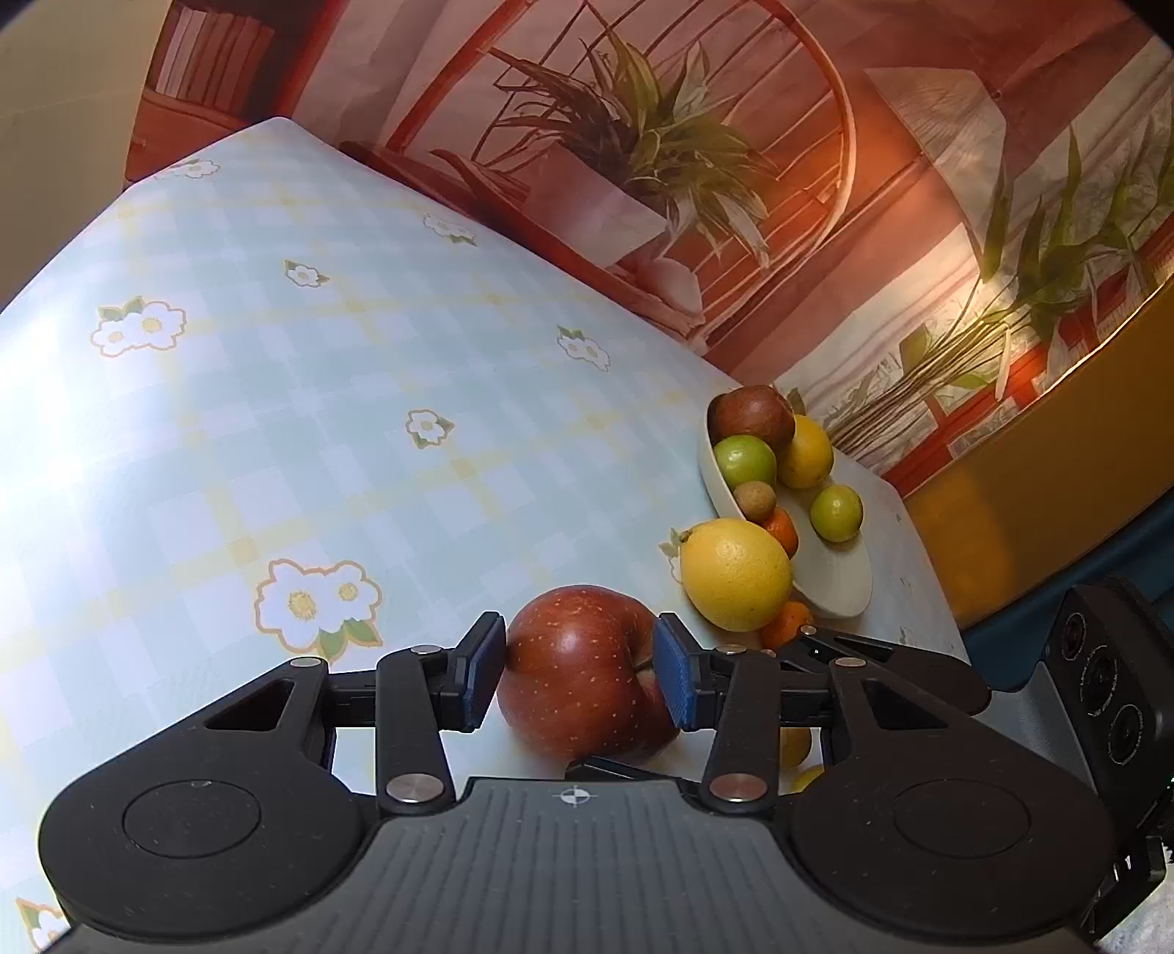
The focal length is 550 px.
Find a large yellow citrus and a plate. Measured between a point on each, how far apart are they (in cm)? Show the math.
Large yellow citrus: at (735, 571), depth ~ 25.3 cm
Plate: at (833, 574), depth ~ 40.5 cm
Gap across the image ~ 13.5 cm
Depth gap = 40.5 - 25.3 = 15.2 cm
Straight-line distance = sqrt(gap across the image**2 + depth gap**2) = sqrt(13.5**2 + 15.2**2) = 20.3 cm
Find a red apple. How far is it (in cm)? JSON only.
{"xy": [577, 690], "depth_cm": 14.2}
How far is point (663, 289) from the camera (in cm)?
55.8
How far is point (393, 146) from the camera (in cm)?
43.7
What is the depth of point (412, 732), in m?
0.073
